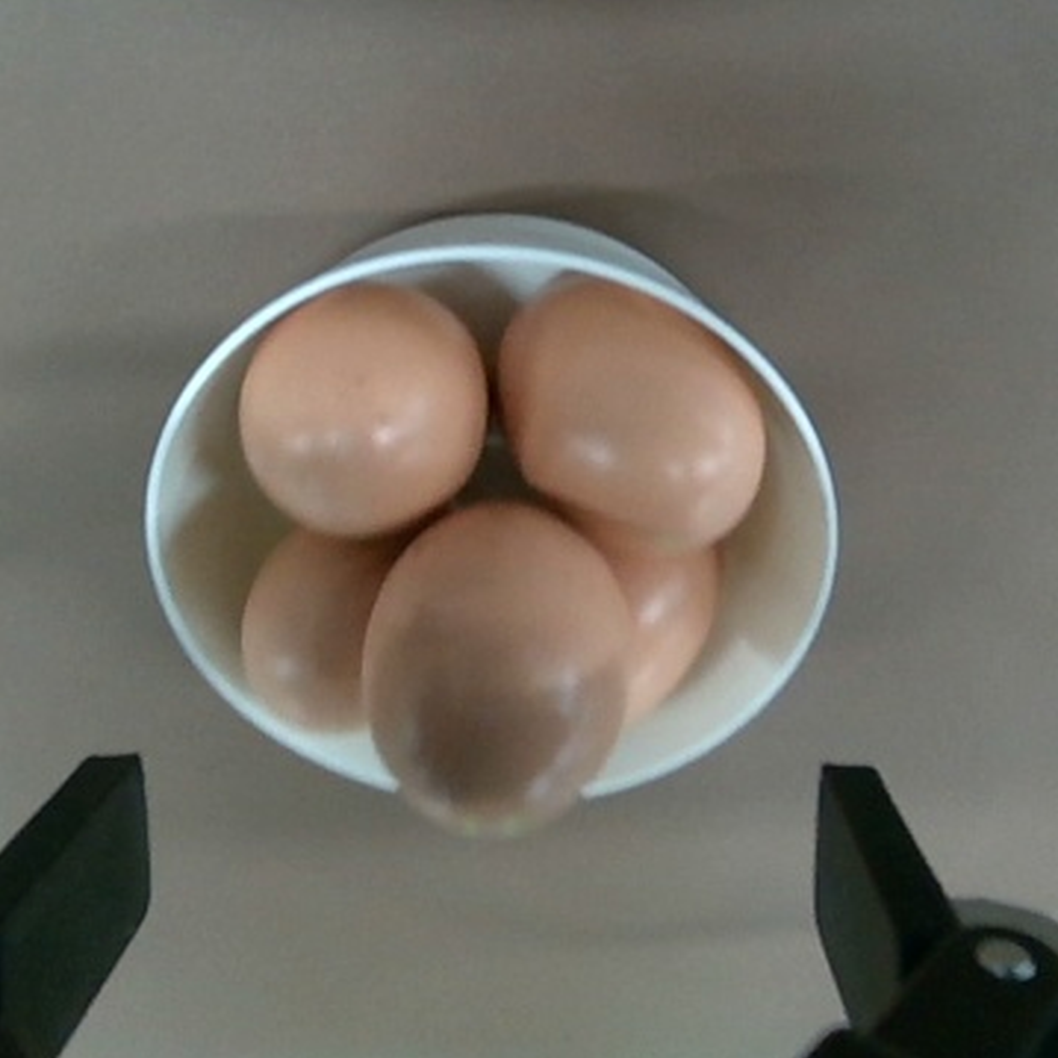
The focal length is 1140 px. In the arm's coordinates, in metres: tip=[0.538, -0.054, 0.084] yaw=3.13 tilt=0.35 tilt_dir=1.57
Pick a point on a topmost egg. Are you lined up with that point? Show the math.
Topmost egg: at (490, 661)
Spot straight below the gripper: (496, 709)
Offset right in the picture ≈ -0.001 m
Offset up in the picture ≈ 0.006 m
Picture right, in the arm's axes = (cos(yaw), sin(yaw)) = (cos(3.13), sin(3.13)) = (-1.000, 0.012)
Picture up, in the arm's axes = (-sin(yaw), cos(yaw)) = (-0.012, -1.000)
Move = offset right × picture right + offset up × picture up = -0.001 × (-1.000, 0.012) + 0.006 × (-0.012, -1.000) = (0.001, -0.006) m
Goal = tip + move = (0.538, -0.054) + (0.001, -0.006) = (0.539, -0.060) m
Distance to move = √(0.001² + (-0.006)²) = 0.006 m
Lined up (within 0.02 m)? 0.006 < 0.02, so yes
